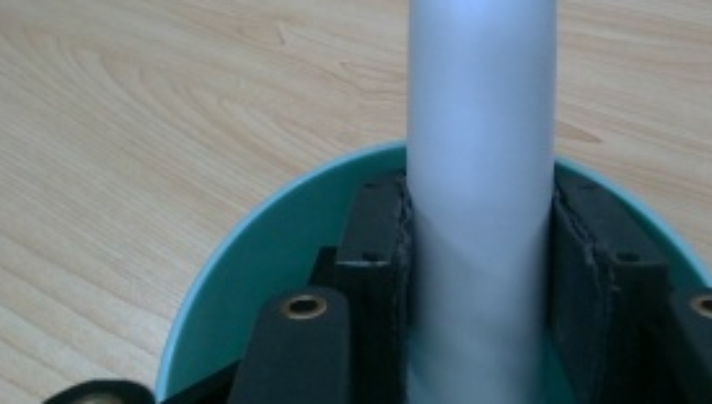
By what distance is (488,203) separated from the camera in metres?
0.085

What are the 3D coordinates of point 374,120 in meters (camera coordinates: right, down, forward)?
(0.009, -0.038, 0.260)

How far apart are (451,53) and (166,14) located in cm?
29.4

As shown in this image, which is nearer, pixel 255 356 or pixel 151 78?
pixel 255 356

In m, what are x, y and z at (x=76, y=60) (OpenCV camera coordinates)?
(-0.148, -0.076, 0.318)

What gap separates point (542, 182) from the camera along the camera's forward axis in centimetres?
8.7

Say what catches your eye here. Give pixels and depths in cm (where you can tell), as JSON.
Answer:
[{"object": "teal cup", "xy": [216, 286]}, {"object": "pale handle", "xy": [482, 130], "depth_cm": 8.4}]

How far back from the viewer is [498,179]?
0.277ft

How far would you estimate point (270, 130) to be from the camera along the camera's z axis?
0.265m

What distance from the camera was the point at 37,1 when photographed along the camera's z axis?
36.2 cm

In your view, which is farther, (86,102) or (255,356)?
(86,102)

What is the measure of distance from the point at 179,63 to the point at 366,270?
10.35 inches

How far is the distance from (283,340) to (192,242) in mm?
174

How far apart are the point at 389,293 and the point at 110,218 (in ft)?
0.654

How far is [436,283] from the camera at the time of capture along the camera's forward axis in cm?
8.9

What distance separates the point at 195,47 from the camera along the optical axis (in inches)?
12.30

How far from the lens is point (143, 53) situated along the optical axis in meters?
0.316
